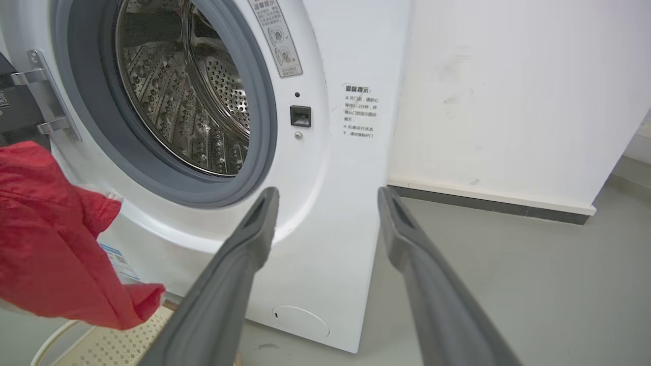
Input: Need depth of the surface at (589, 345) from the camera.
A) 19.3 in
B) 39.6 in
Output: A
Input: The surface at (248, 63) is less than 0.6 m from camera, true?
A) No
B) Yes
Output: B
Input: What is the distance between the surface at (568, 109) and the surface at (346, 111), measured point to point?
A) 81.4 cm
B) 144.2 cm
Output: A
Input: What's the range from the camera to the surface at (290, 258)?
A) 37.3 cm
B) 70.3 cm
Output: A
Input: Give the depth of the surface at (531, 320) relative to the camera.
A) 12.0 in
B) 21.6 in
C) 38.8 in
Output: B
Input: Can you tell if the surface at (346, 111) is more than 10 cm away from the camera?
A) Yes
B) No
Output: A
